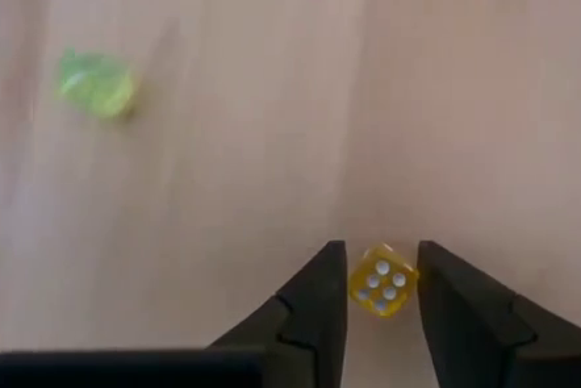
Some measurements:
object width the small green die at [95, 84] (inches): 0.7
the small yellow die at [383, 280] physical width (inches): 0.6
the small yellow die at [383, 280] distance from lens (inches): 4.3
